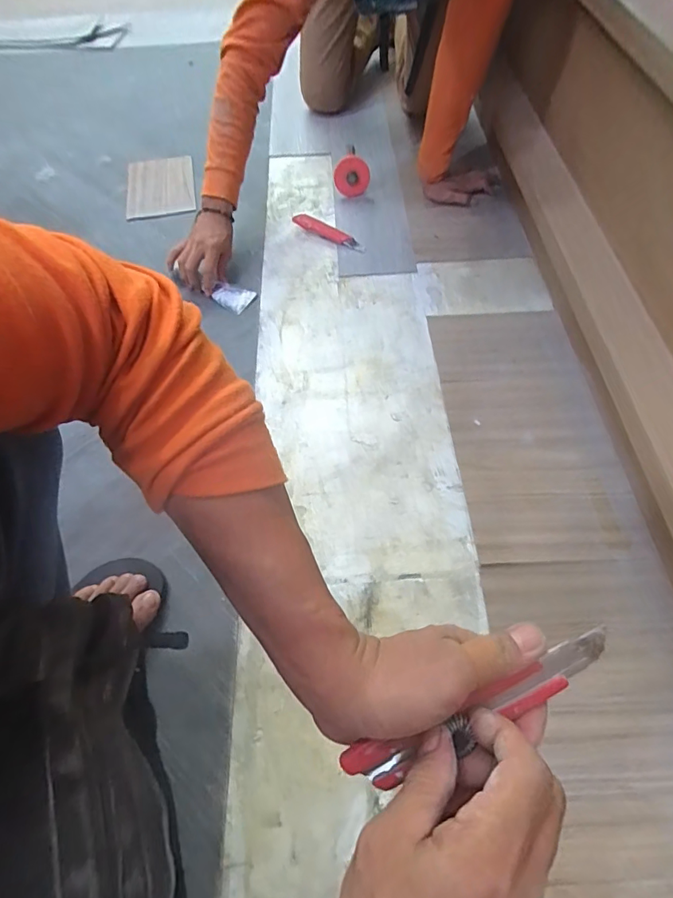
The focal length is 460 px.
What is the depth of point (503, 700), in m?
0.247
